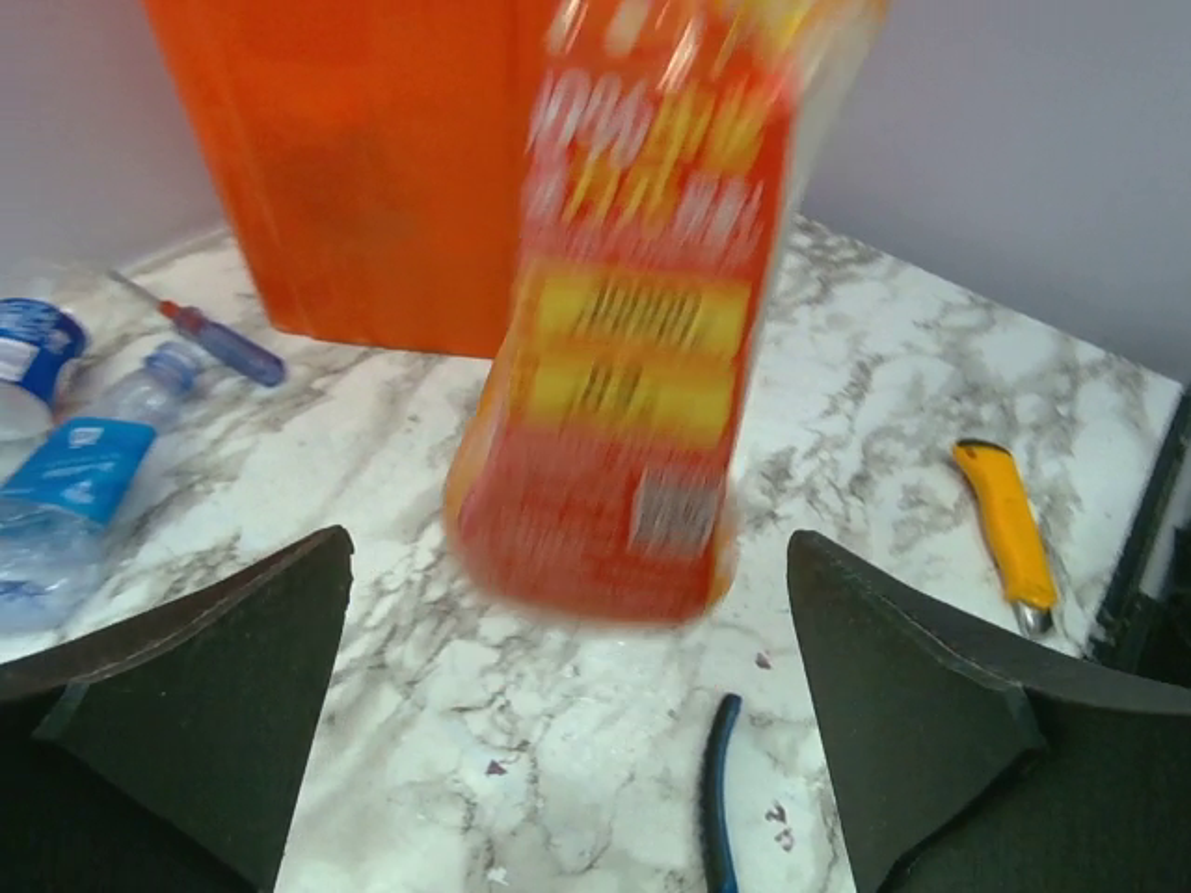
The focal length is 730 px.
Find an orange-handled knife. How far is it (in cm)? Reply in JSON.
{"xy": [1007, 531], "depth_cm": 45.4}
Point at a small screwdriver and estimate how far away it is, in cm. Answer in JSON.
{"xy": [220, 341], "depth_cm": 51.2}
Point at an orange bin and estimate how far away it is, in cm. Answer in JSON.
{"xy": [354, 168], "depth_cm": 43.6}
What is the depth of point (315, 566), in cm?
13.0
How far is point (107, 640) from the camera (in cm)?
8.9
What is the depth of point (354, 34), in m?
0.378
